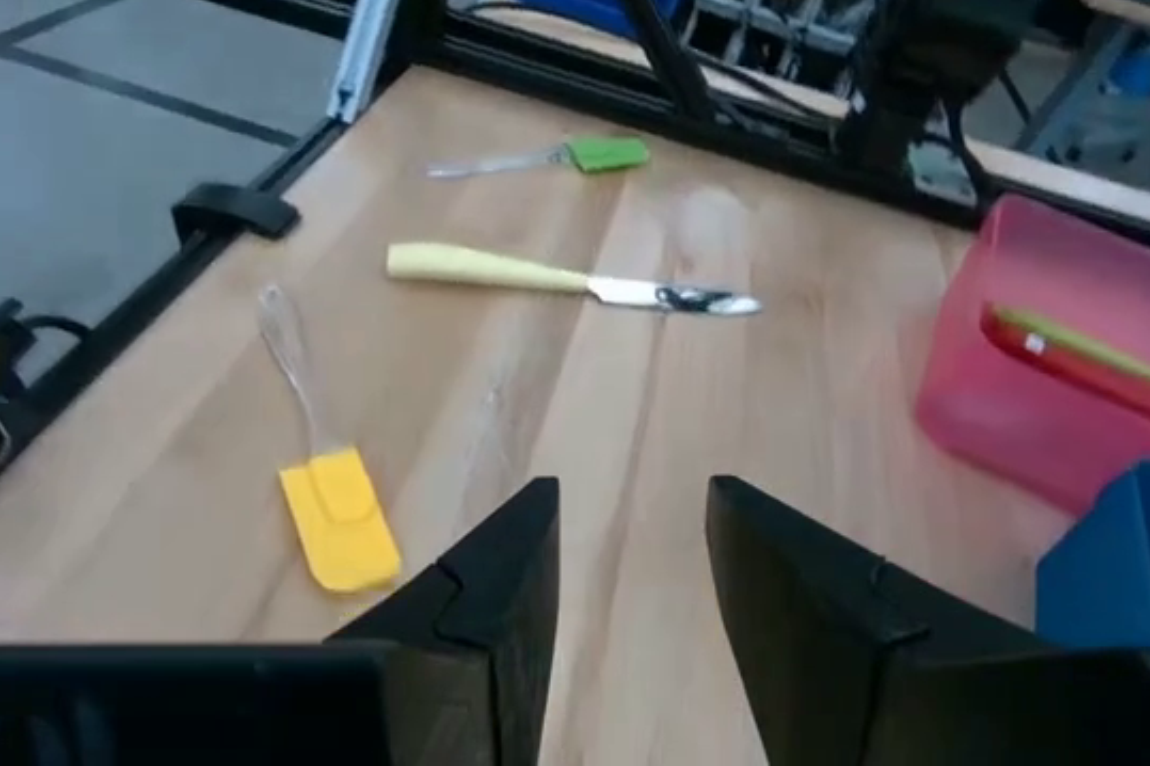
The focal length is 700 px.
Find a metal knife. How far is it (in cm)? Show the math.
Position in the image: (444, 263)
Edge pixels: (389, 257), (758, 302)
Size in the image = √((758 − 389)² + (302 − 257)²) = 372 px
Physical size ≈ 21.2 cm
Distance = focal length × physical size ÷ size in the image = 700 × 21.2 ÷ 372 = 39.9 cm
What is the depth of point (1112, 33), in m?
1.880
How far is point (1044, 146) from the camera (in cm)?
218.9
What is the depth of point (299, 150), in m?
0.418
